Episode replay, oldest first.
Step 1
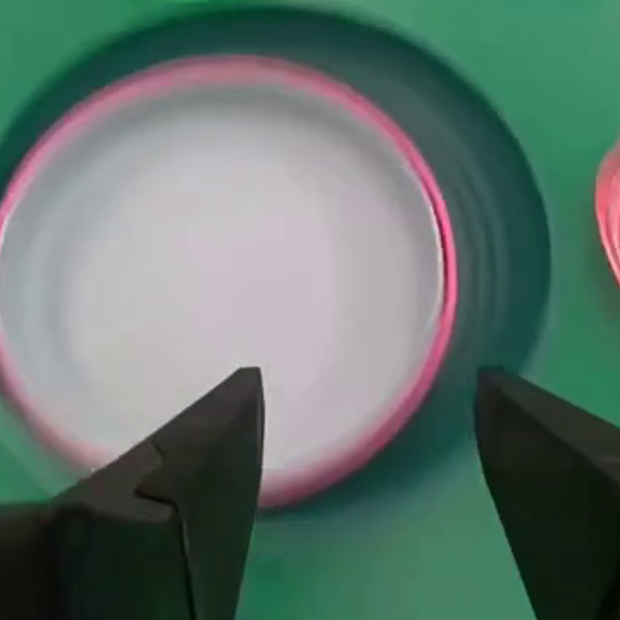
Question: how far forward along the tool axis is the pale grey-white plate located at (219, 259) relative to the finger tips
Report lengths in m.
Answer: 0.135 m

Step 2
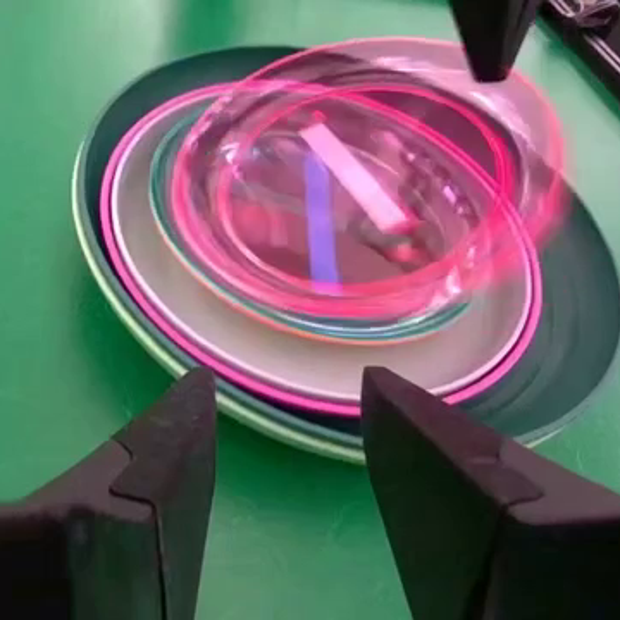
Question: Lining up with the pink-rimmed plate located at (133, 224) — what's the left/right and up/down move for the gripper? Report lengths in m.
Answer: left: 0.050 m / up: 0.009 m

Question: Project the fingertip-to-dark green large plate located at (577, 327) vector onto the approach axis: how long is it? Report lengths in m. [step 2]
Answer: 0.117 m

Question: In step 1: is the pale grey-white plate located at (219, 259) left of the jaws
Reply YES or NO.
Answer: YES

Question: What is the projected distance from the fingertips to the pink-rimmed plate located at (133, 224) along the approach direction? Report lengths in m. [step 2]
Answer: 0.126 m

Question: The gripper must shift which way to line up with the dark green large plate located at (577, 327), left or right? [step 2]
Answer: right

